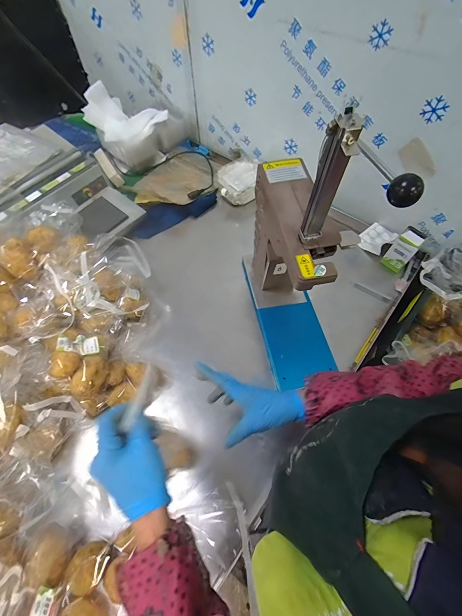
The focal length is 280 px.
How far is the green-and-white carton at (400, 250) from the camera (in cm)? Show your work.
Edge pixels: (417, 230), (387, 269)
Physical size ≈ 13.5 cm
Size in the image = √((417 − 387)² + (269 − 230)²) = 49 px
Distance from the camera = focal length × physical size ÷ size in the image = 280 × 13.5 ÷ 49 = 77.1 cm
